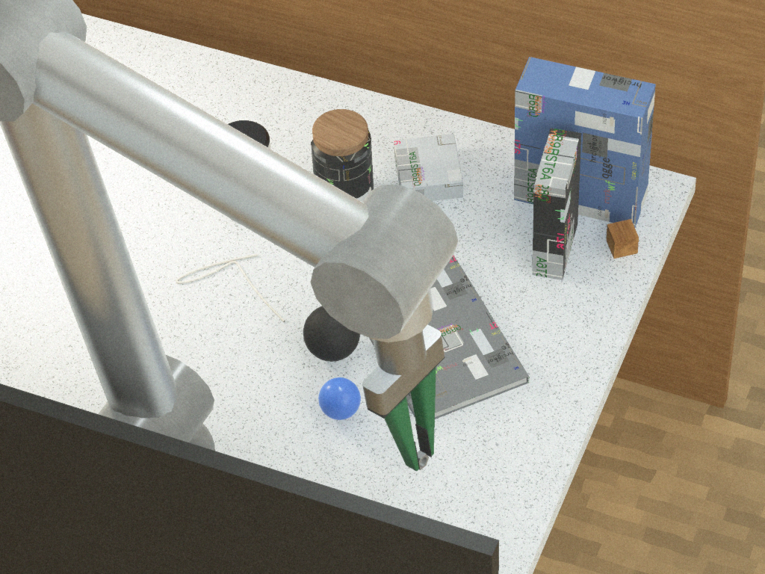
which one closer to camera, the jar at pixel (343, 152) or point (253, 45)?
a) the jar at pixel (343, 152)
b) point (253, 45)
a
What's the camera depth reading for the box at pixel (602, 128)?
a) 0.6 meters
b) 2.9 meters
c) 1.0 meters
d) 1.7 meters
b
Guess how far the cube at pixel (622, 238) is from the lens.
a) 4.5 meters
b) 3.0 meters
b
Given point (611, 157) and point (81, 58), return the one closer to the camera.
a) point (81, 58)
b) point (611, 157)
a
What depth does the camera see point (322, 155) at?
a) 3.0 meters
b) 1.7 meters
a
